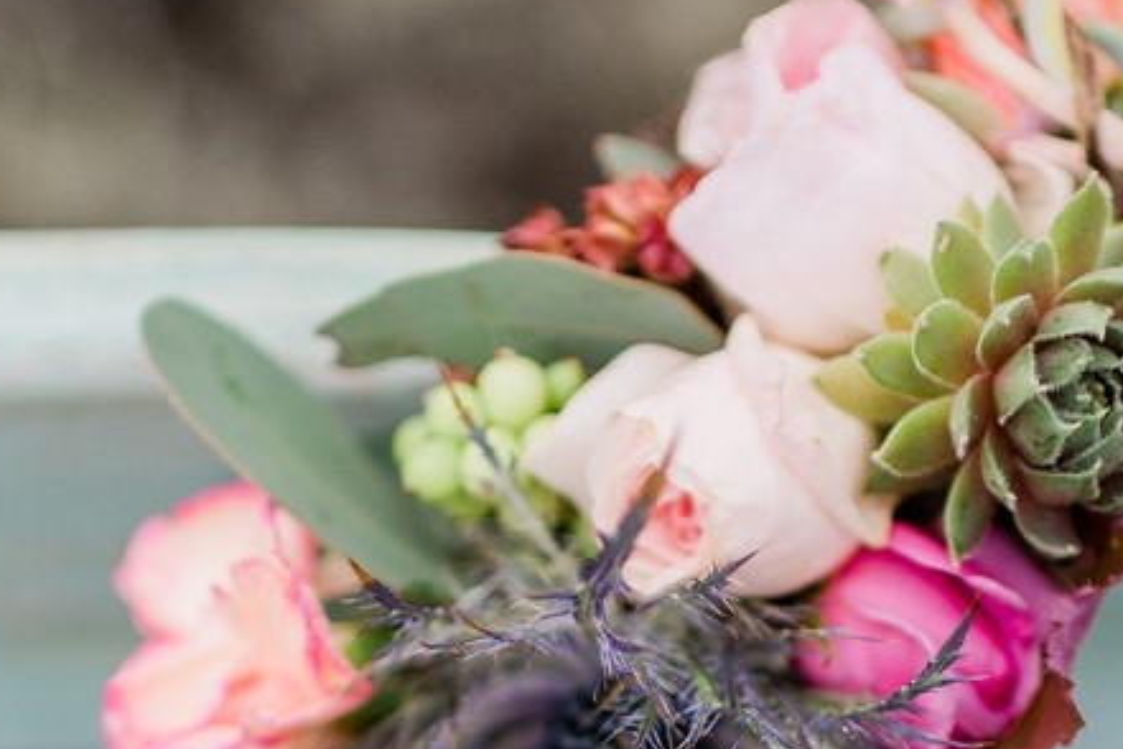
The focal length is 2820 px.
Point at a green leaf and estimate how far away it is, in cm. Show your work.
Location: (518, 317)
Edges: (324, 324), (701, 312)
Size in pixels = sqrt((701 - 324)^2 + (324 - 312)^2) = 377 px
Actual size: about 4.4 cm
Distance = focal length * actual size / size in pixels = 2820 * 4.4 / 377 = 32.9 cm
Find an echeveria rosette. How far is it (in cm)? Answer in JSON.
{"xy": [1042, 378], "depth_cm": 30.2}
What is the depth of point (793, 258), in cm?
30.8
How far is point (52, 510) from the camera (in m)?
0.395
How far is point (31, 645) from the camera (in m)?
0.430
